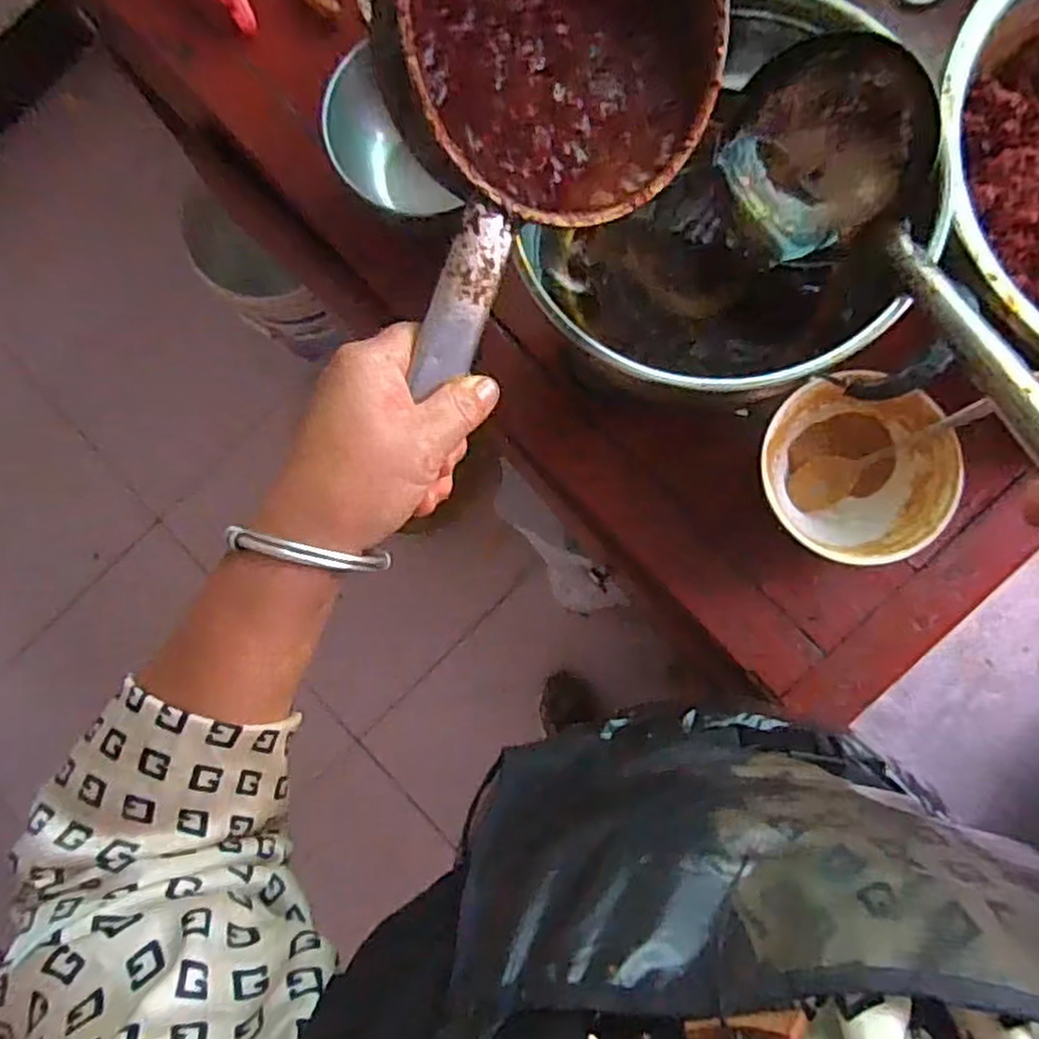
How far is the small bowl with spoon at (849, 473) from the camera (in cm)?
52.9
